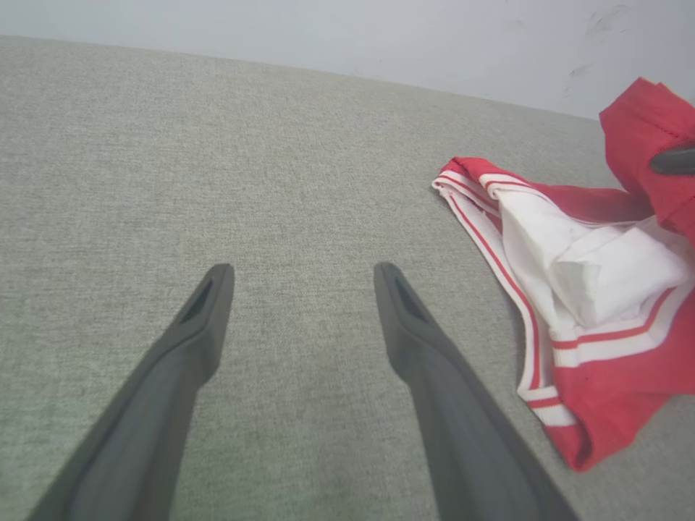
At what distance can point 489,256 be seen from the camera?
0.218 m

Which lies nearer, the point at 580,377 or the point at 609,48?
the point at 580,377

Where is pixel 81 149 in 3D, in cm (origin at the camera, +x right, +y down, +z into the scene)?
(-15.3, -6.4, 18.7)

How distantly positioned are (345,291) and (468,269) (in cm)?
7.8

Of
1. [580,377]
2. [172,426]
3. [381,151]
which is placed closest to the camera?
[172,426]

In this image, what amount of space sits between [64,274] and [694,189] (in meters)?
0.286

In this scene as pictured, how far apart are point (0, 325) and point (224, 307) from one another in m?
0.101

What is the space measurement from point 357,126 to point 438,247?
0.447 ft

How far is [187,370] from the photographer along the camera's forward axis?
0.073 metres

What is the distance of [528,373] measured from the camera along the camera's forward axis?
170 millimetres

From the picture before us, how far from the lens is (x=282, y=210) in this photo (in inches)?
7.76

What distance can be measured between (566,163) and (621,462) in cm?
28.1

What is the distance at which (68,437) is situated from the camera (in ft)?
0.348

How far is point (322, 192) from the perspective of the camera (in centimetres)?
21.7

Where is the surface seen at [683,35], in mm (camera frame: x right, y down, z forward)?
(710, -472, 743)

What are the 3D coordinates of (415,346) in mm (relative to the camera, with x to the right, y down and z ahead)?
(15, 18, 79)

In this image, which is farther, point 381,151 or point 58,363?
point 381,151

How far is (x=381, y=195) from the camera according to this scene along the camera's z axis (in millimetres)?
232

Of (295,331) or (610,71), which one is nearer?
(295,331)

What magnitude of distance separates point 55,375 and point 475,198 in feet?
0.792

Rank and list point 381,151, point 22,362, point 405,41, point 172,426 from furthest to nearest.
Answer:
1. point 405,41
2. point 381,151
3. point 22,362
4. point 172,426

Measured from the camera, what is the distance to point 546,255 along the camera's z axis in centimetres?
18.7

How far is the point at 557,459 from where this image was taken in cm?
15.7
